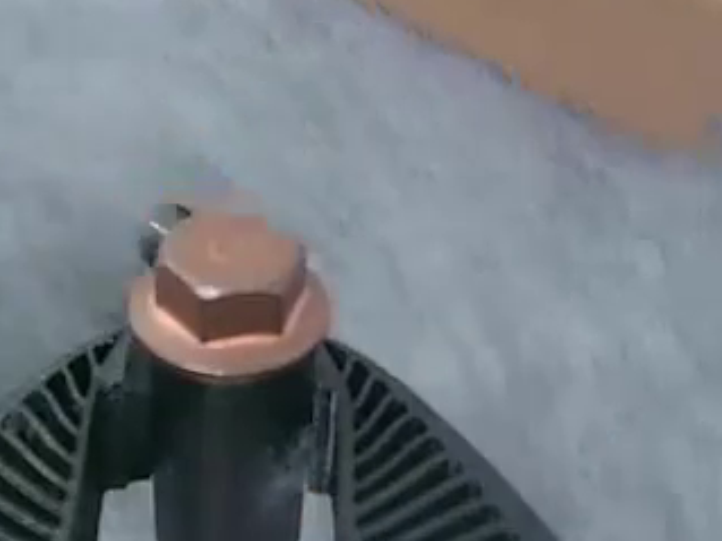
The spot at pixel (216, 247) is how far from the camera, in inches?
4.1

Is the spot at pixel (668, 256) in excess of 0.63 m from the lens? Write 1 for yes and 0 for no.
0

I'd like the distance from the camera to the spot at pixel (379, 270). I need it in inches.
11.4

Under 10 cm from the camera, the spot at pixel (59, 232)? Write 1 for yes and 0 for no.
0

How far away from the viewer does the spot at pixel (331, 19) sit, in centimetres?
33.5

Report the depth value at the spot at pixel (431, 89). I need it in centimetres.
33.1

